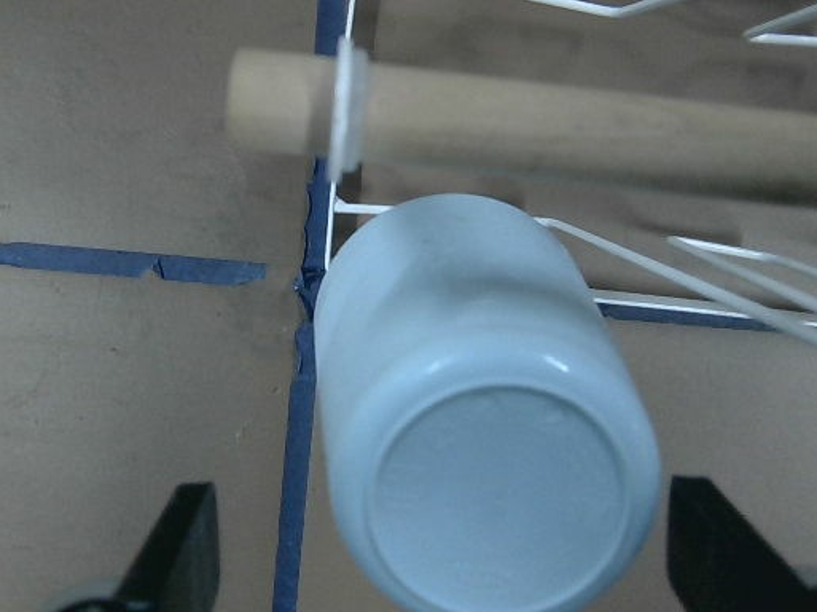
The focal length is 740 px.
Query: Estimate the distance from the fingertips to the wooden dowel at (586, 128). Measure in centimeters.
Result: About 9.7 centimeters.
